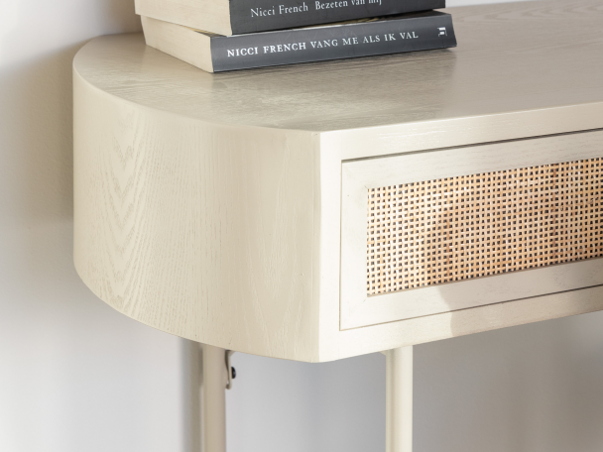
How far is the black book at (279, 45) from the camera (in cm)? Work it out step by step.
Edge pixels: (148, 44), (455, 40)
Real size: about 26.0 cm
Size in the image = sqrt((455 - 148)^2 + (44 - 40)^2) = 307 px
Focal length: about 1370 px
Distance from the camera = focal length * real size / size in the image = 1370 * 26.0 / 307 = 116.0 cm
